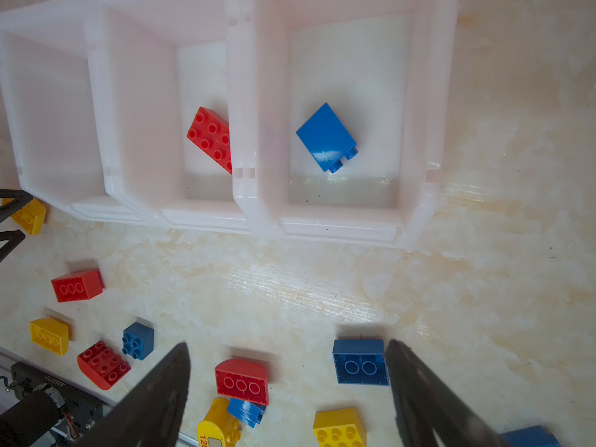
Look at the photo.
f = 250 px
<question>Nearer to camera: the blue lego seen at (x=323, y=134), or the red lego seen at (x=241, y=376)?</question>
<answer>the blue lego</answer>
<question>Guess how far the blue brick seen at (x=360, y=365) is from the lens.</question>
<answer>239 mm</answer>
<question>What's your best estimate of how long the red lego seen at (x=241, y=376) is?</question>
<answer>62 mm</answer>
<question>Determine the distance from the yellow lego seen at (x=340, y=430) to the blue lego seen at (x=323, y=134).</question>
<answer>278 mm</answer>
